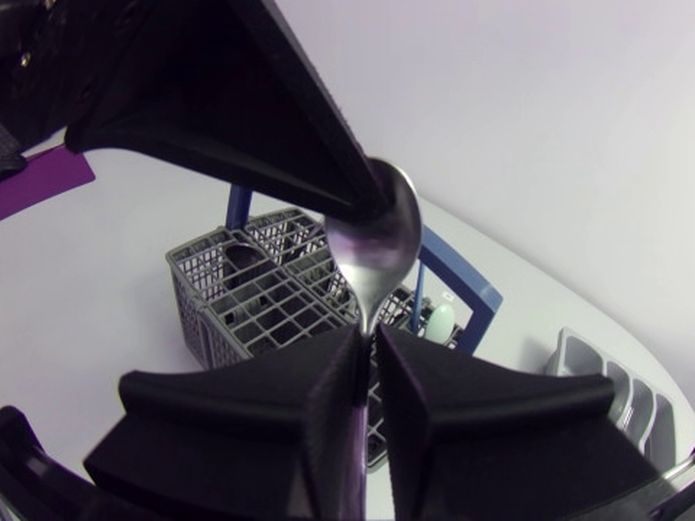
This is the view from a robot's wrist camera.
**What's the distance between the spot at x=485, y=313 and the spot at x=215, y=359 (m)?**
About 0.210 meters.

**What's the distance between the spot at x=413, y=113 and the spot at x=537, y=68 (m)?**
About 0.293 meters.

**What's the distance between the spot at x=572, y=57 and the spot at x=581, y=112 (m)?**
About 0.111 meters.

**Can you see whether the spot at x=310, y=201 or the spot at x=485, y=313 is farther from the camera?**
The spot at x=485, y=313.

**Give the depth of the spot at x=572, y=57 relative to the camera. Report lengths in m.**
About 0.418 meters.

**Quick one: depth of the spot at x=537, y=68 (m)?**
About 0.472 meters.

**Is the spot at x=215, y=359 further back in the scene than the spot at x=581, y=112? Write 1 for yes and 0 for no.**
0

